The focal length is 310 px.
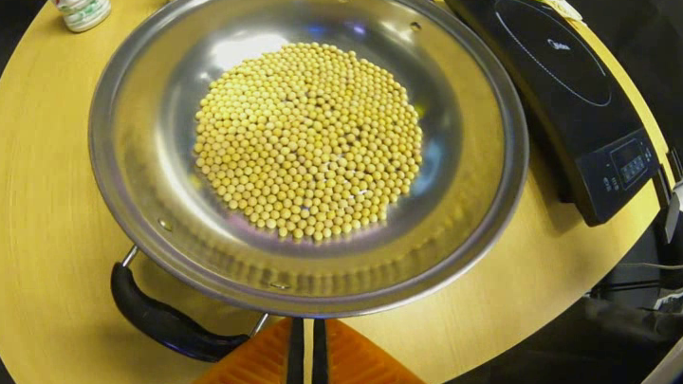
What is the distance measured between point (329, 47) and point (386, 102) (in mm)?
68

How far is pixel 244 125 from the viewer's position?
0.186 m

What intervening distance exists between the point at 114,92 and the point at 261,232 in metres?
0.127

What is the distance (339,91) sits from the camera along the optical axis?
204 millimetres

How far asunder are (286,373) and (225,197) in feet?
0.386

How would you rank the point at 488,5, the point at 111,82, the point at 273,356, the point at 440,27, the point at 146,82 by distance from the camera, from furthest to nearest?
the point at 488,5 > the point at 440,27 > the point at 146,82 > the point at 111,82 > the point at 273,356

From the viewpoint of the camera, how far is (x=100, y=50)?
8.71 inches

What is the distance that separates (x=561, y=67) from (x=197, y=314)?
429mm

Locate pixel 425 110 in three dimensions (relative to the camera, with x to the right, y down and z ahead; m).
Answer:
(0.061, -0.065, 0.208)

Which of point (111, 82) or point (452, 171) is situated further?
point (452, 171)

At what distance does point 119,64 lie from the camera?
0.425ft

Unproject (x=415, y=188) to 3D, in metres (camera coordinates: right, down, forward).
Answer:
(0.047, -0.002, 0.191)

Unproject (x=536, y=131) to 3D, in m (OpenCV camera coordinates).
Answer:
(0.199, -0.066, 0.259)

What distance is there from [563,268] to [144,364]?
0.363m

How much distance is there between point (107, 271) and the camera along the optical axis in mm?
165

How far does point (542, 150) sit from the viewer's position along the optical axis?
10.25 inches

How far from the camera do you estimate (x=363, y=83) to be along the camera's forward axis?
0.210m

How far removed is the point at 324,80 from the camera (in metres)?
0.205

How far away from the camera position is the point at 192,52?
6.89 inches

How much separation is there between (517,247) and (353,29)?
241 millimetres

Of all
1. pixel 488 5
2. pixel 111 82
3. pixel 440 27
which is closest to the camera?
pixel 111 82

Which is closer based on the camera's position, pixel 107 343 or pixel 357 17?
pixel 107 343
